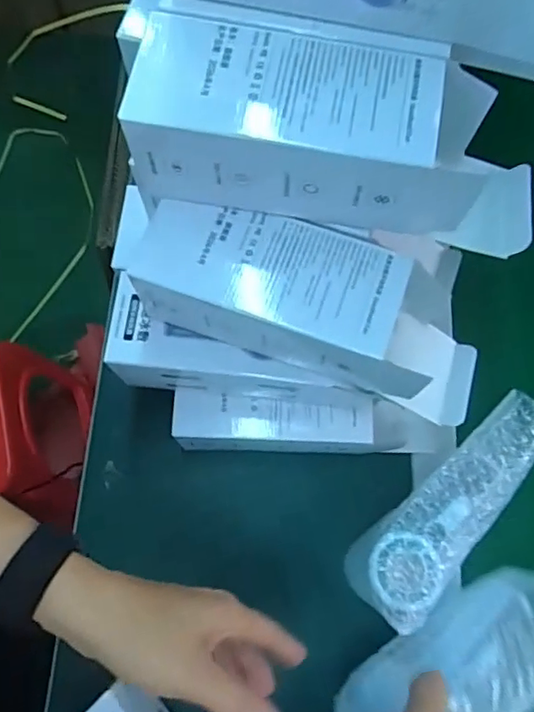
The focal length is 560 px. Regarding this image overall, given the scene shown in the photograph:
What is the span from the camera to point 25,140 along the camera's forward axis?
4.929ft

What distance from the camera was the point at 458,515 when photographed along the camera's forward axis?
16.89 inches

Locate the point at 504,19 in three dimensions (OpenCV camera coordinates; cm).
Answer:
(11.9, -16.8, 28.4)

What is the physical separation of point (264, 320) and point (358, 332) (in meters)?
0.06

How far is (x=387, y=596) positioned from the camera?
41.4 centimetres

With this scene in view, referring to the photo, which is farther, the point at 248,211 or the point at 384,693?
the point at 384,693

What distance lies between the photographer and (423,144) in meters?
0.28

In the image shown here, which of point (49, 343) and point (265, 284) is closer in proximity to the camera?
point (265, 284)

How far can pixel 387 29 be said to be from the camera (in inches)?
11.68

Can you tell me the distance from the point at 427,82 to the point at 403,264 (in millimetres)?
97

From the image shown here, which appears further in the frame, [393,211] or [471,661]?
[471,661]

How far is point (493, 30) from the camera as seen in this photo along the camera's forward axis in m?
0.29

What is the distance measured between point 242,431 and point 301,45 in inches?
10.77

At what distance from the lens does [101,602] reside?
0.31m

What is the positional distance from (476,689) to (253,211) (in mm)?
361

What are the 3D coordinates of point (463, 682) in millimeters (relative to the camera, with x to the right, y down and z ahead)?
(139, 231, 395)

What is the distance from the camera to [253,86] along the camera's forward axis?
29.0cm

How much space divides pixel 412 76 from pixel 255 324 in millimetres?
157

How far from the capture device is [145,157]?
1.041ft

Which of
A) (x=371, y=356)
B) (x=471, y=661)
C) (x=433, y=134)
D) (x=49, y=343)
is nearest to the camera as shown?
(x=433, y=134)

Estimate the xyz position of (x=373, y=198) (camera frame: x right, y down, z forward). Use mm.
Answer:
(58, -86, 309)

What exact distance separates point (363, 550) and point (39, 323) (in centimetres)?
111.2

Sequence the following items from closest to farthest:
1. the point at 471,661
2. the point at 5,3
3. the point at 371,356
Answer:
the point at 371,356, the point at 471,661, the point at 5,3
